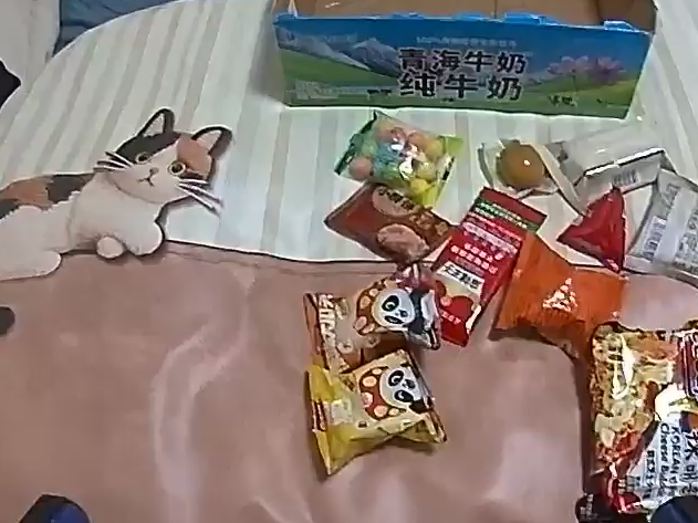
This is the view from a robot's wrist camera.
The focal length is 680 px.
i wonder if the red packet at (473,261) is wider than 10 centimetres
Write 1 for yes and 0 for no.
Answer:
0
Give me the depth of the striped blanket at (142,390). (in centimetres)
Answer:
43.5 centimetres
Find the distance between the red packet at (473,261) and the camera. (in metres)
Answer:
0.460 metres
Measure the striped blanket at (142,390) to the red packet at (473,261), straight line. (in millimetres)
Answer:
241 millimetres
